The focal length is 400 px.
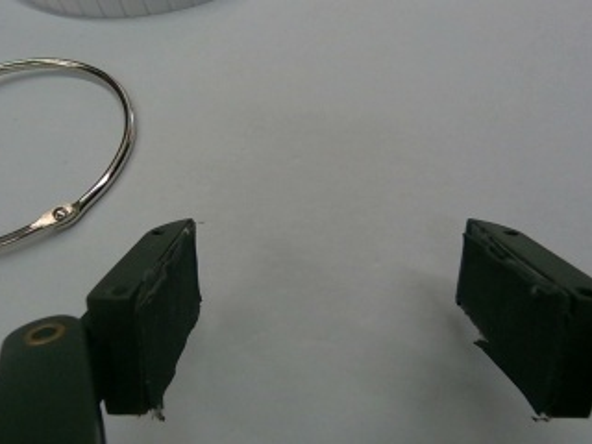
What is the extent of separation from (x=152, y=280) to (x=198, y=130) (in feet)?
0.30

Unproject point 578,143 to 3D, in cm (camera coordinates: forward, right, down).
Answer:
(14.1, 10.0, -2.8)

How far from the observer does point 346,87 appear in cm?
15.7

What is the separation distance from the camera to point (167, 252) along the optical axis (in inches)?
2.98

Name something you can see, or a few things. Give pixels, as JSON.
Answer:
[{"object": "ring", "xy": [21, 147]}]

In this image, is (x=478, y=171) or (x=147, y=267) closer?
(x=147, y=267)

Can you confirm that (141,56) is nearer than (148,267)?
No

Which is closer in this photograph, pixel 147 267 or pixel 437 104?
pixel 147 267

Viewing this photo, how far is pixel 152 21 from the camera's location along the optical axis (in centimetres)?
18.0

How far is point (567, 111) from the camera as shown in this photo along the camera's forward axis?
14.8 cm

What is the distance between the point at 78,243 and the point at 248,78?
88 mm

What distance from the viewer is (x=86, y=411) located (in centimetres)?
4.7

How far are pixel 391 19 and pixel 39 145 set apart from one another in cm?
15.2

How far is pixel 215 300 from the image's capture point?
0.12 metres

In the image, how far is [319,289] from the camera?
11.8cm

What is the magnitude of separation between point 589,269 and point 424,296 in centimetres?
5.1

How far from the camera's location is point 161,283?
0.227 ft

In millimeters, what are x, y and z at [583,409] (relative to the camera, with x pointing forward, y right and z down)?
(68, 49, 32)
